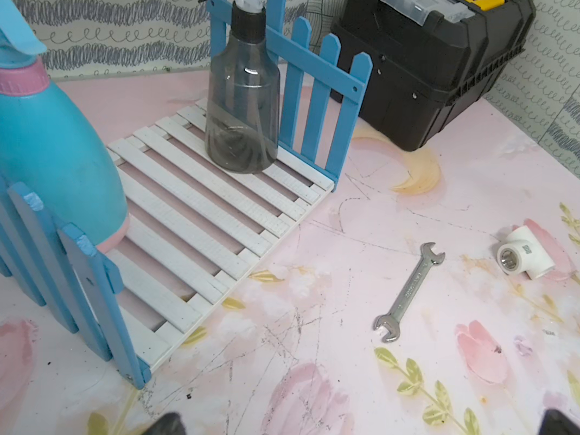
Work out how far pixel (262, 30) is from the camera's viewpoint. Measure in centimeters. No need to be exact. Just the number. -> 36
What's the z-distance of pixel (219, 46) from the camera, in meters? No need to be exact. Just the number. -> 0.47
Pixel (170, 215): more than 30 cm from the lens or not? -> yes
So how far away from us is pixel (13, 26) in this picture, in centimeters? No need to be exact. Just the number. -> 24
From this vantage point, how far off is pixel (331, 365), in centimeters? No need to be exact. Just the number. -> 33
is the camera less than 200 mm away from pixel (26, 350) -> no
